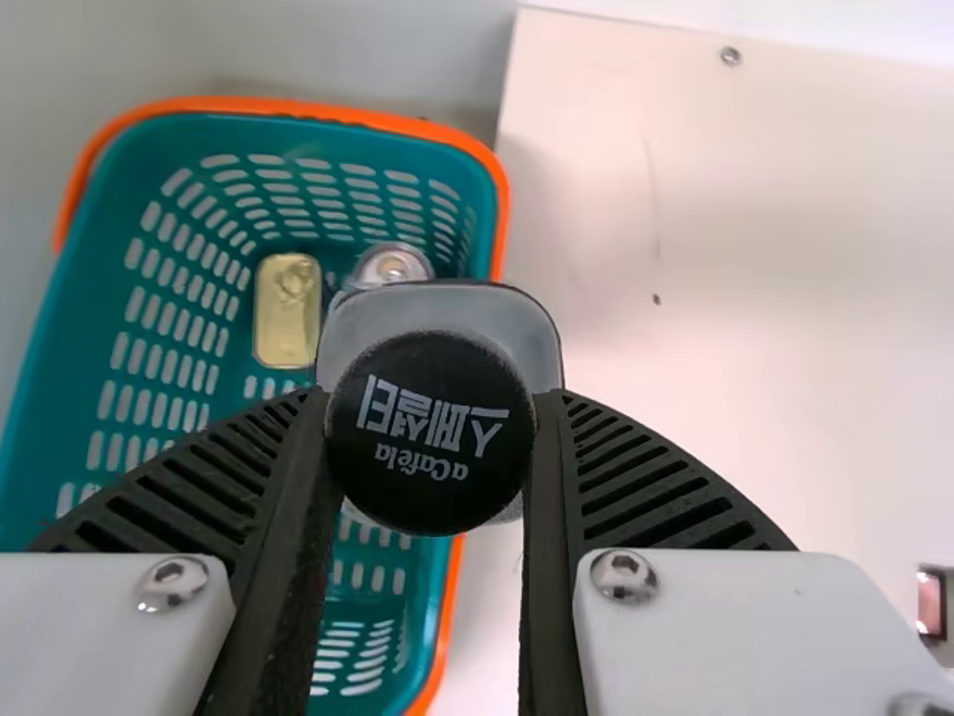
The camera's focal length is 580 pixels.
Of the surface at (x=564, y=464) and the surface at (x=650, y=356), the surface at (x=650, y=356) is lower.
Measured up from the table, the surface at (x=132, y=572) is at 321 millimeters.
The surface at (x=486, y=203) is 57 millimeters above the table.
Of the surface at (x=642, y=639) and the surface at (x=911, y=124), the surface at (x=911, y=124) is lower.
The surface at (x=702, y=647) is 329 millimeters above the table.
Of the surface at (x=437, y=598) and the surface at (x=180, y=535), the surface at (x=437, y=598) is lower.
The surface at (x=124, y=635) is 327 millimeters above the table.
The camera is 392 millimeters above the table.
